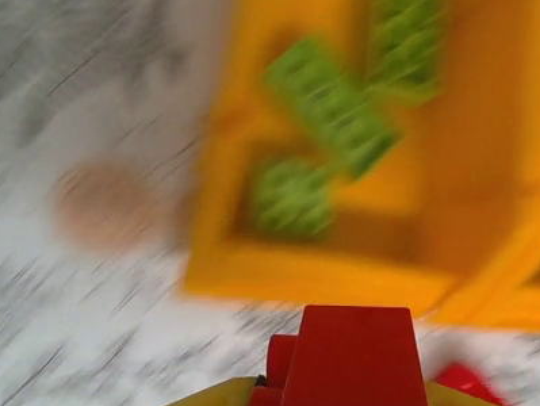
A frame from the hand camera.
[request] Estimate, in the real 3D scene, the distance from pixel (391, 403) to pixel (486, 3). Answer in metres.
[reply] Around 0.213m, point to point.
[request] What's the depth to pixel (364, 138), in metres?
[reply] About 0.235m from the camera.
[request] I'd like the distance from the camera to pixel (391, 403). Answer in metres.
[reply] 0.065m from the camera.
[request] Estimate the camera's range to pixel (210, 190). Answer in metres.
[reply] It's roughly 0.177m from the lens.
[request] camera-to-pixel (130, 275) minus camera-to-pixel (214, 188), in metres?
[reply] 0.045m farther.
